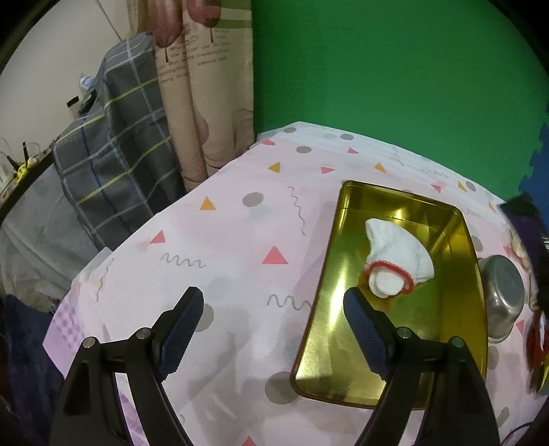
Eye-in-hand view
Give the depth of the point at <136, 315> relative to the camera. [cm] about 19.2 centimetres
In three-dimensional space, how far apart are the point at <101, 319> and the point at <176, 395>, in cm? about 14.2 centimetres
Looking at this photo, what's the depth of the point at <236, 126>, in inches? about 19.8 inches
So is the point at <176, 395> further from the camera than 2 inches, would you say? yes
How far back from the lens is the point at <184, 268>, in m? about 0.234 metres
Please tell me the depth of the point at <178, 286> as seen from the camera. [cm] about 21.7 centimetres
